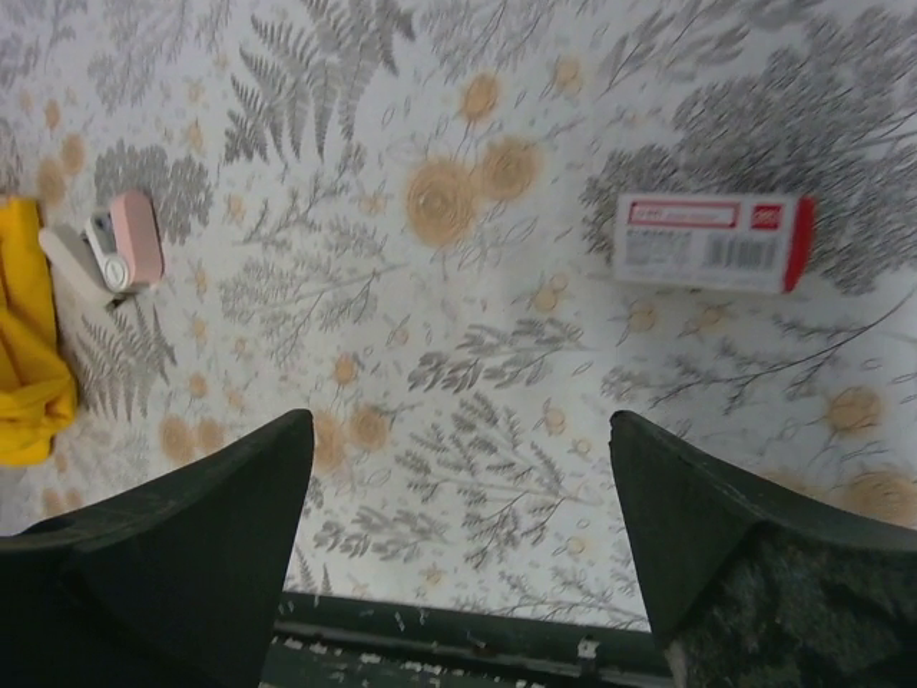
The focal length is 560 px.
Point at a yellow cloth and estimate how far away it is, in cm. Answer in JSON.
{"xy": [36, 380], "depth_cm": 45.0}
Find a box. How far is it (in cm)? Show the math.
Location: (742, 242)
Endpoints: (713, 288), (714, 194)
Span in the image = √((714 - 713)² + (288 - 194)²) = 94 px
True span ≈ 3.7 cm
Distance = focal length · true span / span in the image = 560 · 3.7 / 94 = 22.0 cm
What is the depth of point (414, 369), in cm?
32.3
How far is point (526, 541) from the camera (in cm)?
30.7
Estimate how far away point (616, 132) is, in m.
0.254
